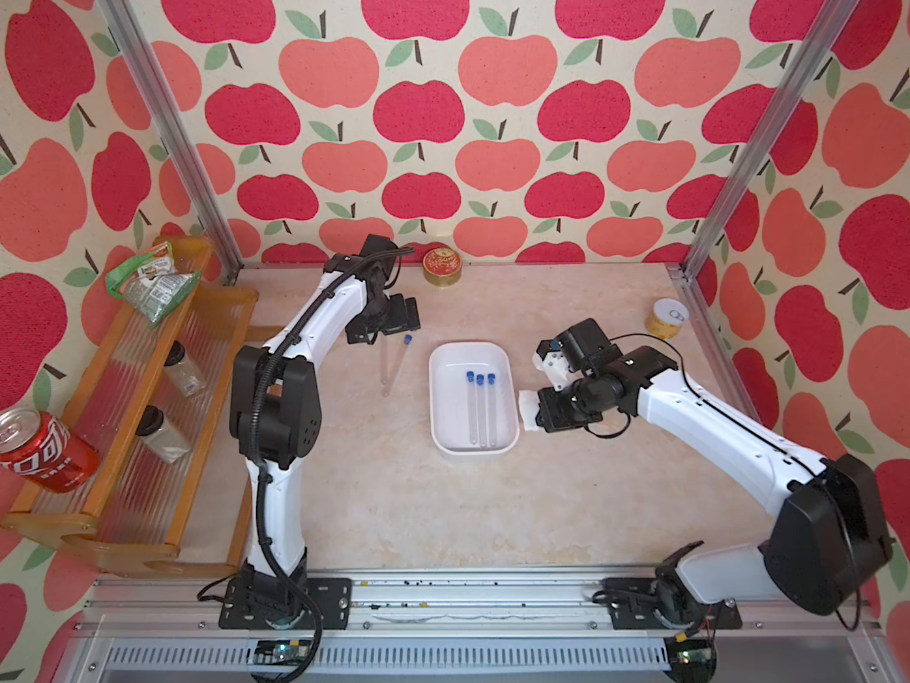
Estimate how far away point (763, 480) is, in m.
0.461
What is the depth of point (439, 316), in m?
1.133
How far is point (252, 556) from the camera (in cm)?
63.5
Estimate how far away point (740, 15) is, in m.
0.829
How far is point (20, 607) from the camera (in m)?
0.634
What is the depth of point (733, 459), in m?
0.490
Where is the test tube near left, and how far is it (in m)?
(488, 390), 0.995 m
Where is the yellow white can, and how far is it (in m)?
(665, 319), 1.051 m
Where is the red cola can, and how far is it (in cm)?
(30, 443), 50.9 cm
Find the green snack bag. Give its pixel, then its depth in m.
(150, 283), 0.741 m
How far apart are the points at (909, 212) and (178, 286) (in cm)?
109.1
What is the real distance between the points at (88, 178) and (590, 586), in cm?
103.9
